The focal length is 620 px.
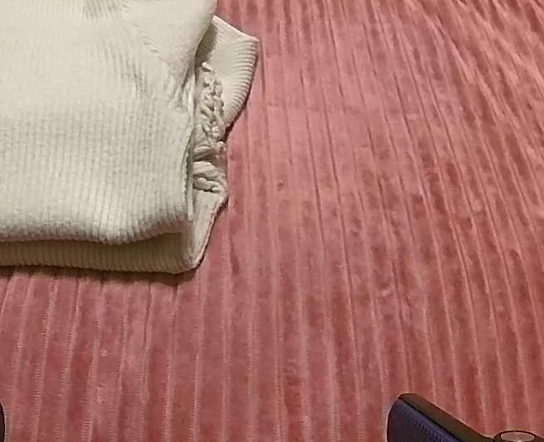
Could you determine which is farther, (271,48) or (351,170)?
(271,48)

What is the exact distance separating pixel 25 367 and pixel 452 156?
10.40 inches

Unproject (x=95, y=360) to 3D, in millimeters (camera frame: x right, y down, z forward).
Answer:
(-82, 66, 278)

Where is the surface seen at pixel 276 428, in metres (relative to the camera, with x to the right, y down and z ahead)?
(0.004, 0.092, 0.266)

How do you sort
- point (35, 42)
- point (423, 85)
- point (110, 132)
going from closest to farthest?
point (110, 132) < point (35, 42) < point (423, 85)

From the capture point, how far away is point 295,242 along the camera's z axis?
32.3cm

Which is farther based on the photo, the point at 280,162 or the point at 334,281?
the point at 280,162

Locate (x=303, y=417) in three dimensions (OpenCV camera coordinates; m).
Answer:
(0.015, 0.089, 0.270)

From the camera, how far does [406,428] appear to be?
120 mm

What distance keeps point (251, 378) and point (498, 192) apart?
0.180 metres

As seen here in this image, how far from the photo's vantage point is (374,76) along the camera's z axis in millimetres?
398

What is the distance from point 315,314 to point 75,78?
0.183 metres

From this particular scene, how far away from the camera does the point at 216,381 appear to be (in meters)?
0.277

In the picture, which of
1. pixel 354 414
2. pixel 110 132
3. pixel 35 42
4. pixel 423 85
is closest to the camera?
pixel 354 414

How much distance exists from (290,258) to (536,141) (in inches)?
7.35

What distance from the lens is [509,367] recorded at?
283mm

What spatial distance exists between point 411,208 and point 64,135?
190mm

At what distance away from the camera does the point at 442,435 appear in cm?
10.5

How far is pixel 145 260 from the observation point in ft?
0.974

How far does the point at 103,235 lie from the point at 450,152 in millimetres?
206

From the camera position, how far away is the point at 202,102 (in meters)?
0.363

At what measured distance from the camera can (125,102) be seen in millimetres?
318

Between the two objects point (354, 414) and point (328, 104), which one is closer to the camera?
point (354, 414)
